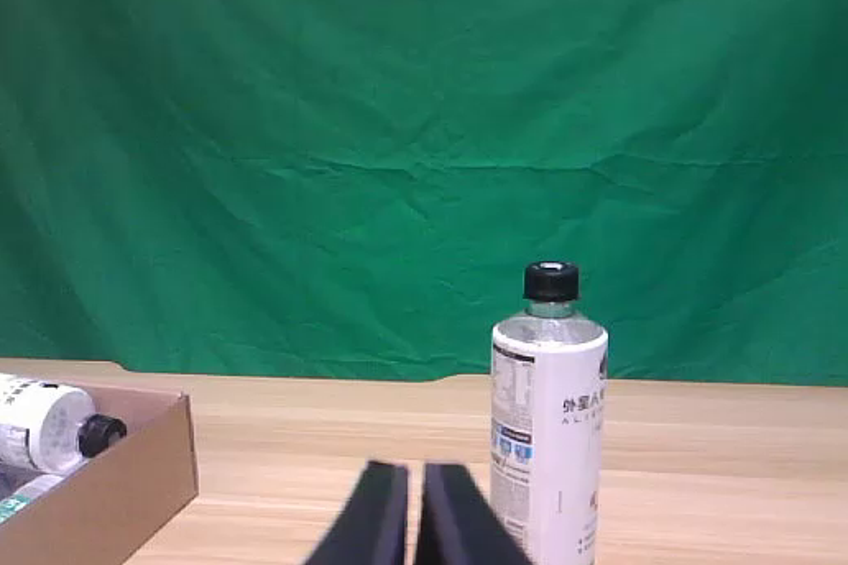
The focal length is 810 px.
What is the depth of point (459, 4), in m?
0.967
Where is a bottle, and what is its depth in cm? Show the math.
Location: (546, 427)
Edge pixels: (489, 422), (601, 423)
Size in pixels = √((601 − 489)² + (423 − 422)²) = 112 px
Actual size ≈ 6.3 cm
Distance from the camera = focal length × actual size / size in pixels = 810 × 6.3 / 112 = 45.6 cm
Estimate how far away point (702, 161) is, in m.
0.985
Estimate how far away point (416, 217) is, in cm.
106.8
